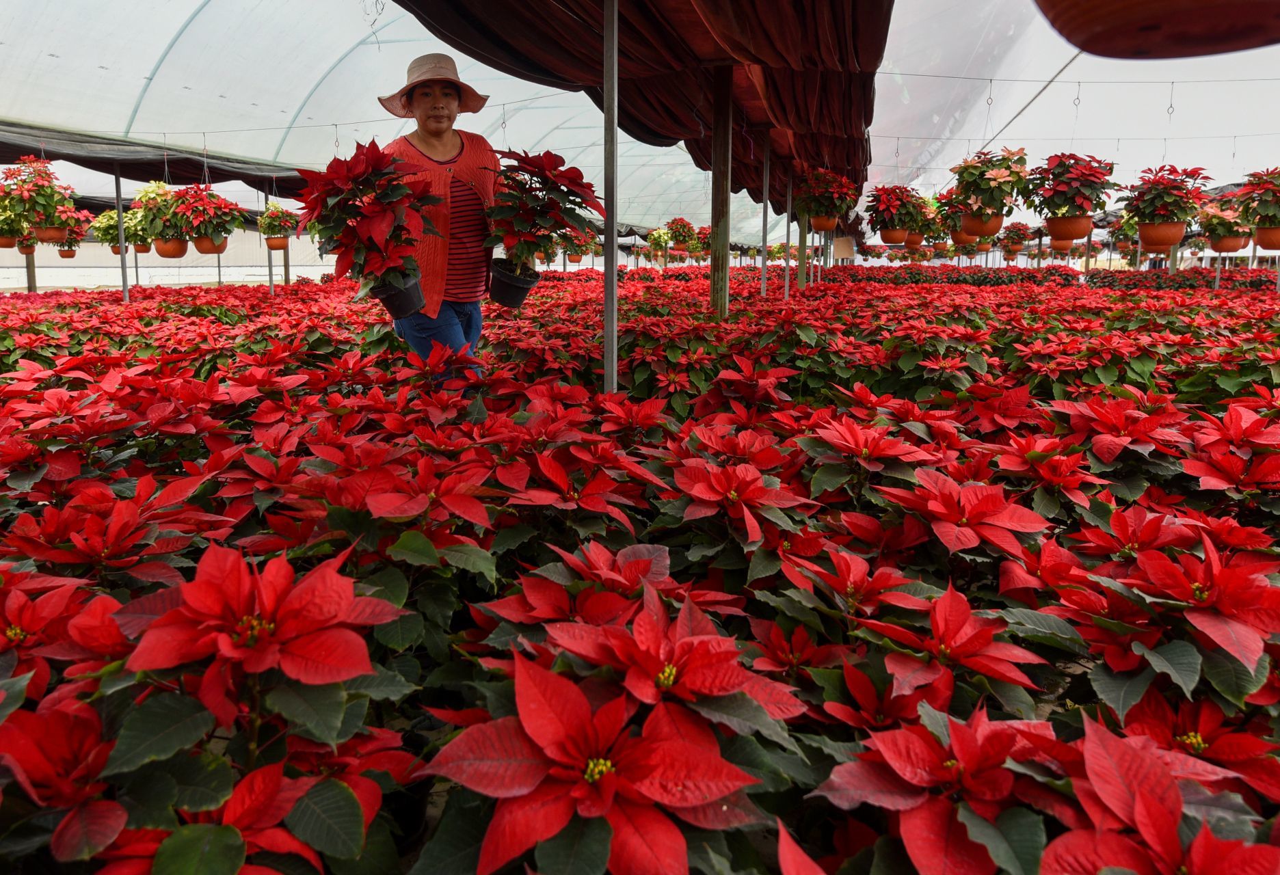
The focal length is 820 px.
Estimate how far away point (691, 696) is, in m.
1.028
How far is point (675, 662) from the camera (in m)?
1.064
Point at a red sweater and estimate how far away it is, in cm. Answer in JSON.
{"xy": [440, 182], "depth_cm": 263.4}
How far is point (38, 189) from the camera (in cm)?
564.9
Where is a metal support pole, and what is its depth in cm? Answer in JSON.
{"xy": [721, 183], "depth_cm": 440.1}
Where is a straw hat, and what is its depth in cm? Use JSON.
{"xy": [428, 74], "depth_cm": 255.2}
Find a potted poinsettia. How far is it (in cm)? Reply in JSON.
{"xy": [371, 223], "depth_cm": 218.2}
